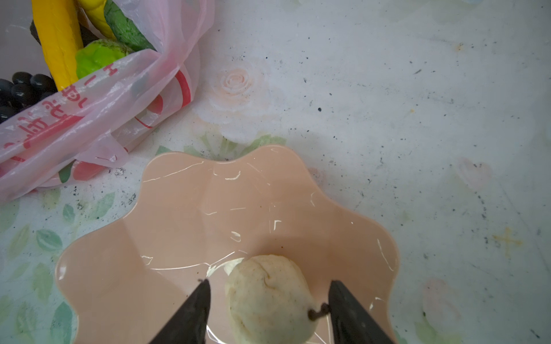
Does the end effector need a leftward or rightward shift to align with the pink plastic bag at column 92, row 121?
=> left
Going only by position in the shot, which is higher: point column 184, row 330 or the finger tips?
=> the finger tips
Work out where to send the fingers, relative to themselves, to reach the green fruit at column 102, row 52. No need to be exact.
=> left 15 cm, up 11 cm, forward 15 cm
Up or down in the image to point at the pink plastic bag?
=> up
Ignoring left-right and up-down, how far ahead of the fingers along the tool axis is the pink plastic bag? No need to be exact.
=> 11 cm
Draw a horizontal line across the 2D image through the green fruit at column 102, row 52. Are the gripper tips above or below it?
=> below
